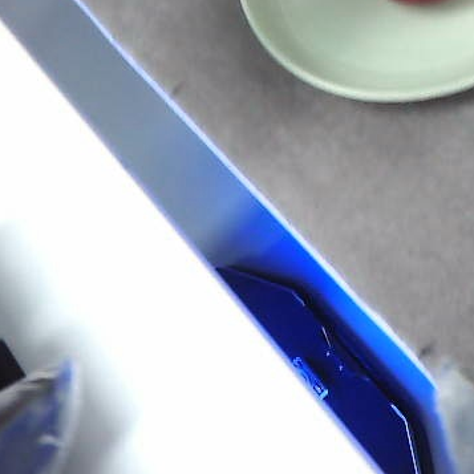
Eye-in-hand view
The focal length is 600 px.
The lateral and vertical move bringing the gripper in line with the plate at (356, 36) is 5.7 centimetres to the right and 6.7 centimetres up.
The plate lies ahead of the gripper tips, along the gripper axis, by 25.8 centimetres.
